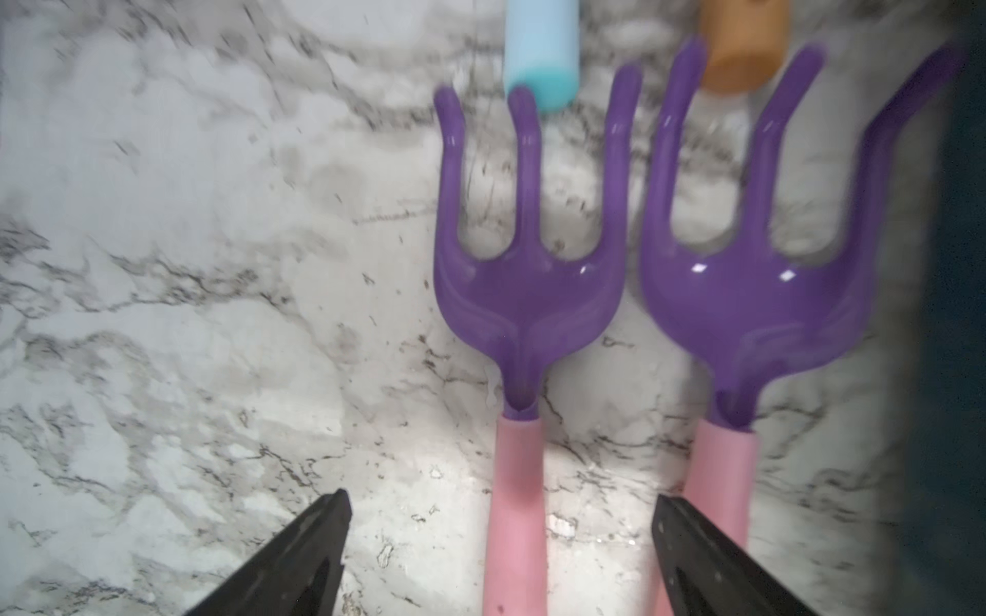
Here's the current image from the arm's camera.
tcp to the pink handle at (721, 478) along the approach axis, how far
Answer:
0.5 in
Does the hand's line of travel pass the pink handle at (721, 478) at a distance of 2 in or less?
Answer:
no
